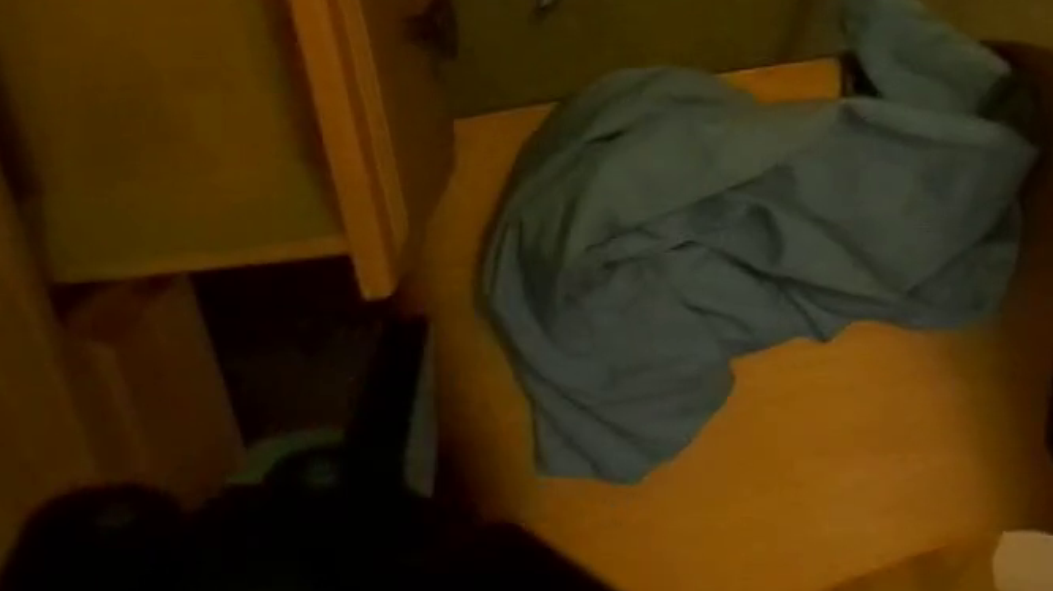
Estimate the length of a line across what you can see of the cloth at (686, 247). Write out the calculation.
True span ≈ 34.3 cm
Edges: (499, 335), (1018, 93)
Apparent span = √((1018 - 499)² + (335 - 93)²) = 573 px
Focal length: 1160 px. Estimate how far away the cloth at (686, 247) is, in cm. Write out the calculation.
Depth = focal length · true span / apparent span = 1160 · 34.3 / 573 = 69.4 cm
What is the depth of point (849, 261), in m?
0.715
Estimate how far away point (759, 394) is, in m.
0.803
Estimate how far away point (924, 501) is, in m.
0.821
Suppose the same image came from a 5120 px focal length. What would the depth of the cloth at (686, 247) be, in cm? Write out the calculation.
Depth = focal length · true span / apparent span = 5120 · 34.3 / 573 = 306.5 cm
